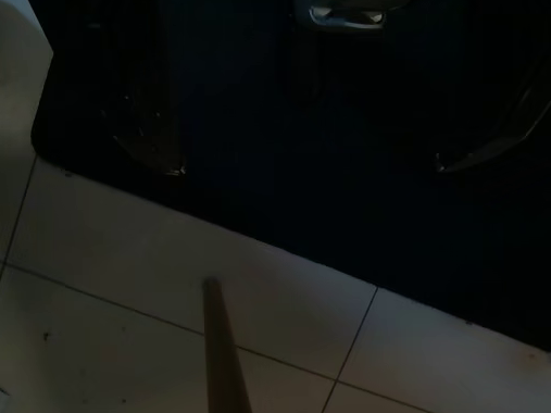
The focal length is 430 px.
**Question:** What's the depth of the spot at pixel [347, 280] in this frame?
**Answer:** Around 692 mm.

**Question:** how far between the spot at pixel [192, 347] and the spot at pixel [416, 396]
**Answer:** Around 388 mm.

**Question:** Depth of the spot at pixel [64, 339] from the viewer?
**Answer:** Around 707 mm.

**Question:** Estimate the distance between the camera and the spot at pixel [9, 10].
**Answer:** Around 635 mm.

